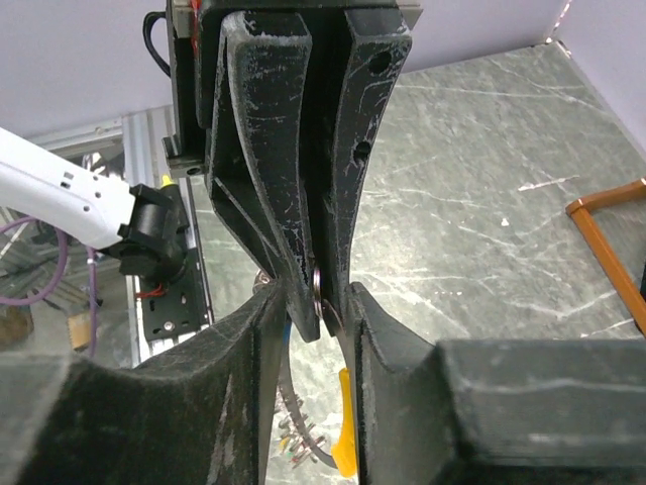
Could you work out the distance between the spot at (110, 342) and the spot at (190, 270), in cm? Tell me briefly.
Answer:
Approximately 13.4 cm.
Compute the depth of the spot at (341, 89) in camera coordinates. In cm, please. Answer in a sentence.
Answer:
The spot at (341, 89) sits about 12.1 cm away.
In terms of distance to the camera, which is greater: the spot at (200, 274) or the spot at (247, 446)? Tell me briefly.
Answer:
Probably the spot at (200, 274).
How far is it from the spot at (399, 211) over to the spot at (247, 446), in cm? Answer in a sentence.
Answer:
That's roughly 53.9 cm.
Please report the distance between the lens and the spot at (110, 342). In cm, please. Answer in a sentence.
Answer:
Its depth is about 50.9 cm.
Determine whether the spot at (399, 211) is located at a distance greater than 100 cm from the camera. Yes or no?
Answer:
No
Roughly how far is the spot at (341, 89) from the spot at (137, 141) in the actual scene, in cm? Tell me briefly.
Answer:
About 62.0 cm, straight-line.
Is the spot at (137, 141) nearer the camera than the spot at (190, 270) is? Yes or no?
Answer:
No
